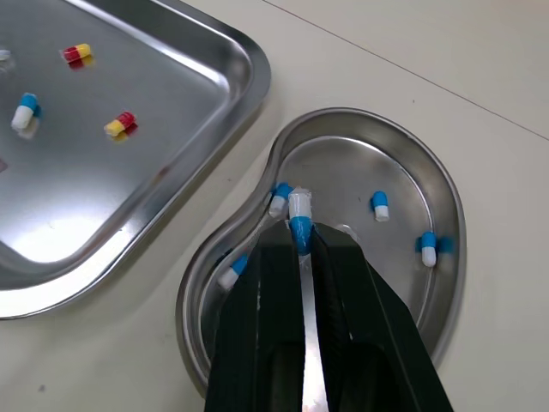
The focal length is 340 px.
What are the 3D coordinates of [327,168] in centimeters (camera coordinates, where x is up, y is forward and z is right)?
(2.4, 20.2, 3.2)

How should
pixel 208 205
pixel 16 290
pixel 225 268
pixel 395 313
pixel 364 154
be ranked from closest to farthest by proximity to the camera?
pixel 395 313 < pixel 16 290 < pixel 225 268 < pixel 208 205 < pixel 364 154

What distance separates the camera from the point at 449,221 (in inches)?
7.15

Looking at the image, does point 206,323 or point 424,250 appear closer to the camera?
point 206,323

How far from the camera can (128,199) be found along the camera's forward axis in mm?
179

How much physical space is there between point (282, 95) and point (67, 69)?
0.143 meters

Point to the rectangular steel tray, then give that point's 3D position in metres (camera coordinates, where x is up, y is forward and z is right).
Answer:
[254,81], at (0.075, 0.198, -0.012)

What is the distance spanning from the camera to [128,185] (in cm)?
18.3

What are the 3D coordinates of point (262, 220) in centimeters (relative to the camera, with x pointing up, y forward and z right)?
(-0.6, 18.0, -0.6)

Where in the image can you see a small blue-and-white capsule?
(298,215)

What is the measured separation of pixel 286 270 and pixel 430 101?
0.229 meters

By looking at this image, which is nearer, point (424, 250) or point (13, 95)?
point (424, 250)

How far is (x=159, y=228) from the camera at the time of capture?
0.567 feet

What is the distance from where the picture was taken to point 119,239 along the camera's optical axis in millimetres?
143

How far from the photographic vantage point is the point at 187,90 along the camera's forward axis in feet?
0.723

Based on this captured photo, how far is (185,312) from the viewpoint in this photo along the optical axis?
0.140m

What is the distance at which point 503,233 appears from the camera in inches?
7.80

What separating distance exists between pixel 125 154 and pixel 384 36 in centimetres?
22.6

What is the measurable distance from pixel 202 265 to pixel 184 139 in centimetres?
8.8
